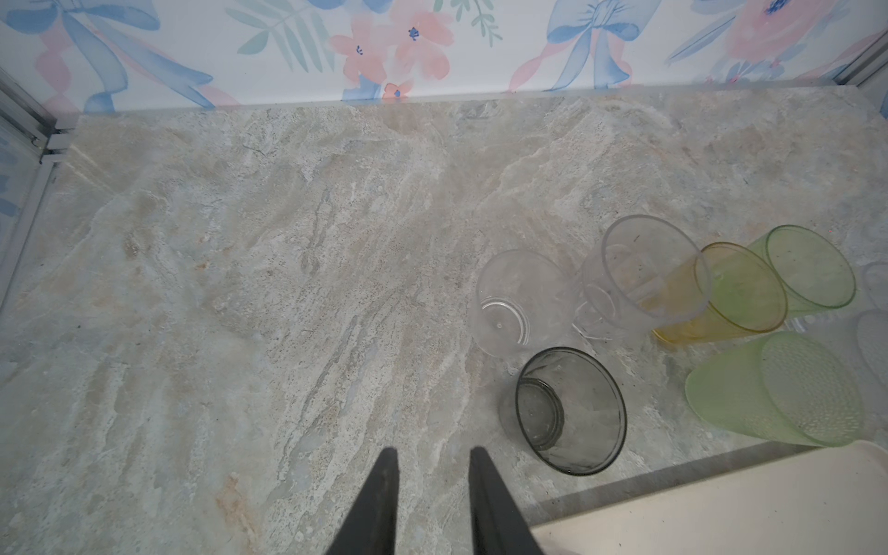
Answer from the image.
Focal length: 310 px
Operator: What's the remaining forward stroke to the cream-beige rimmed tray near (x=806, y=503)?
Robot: 9.2 centimetres
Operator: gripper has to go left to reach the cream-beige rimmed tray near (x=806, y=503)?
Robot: no
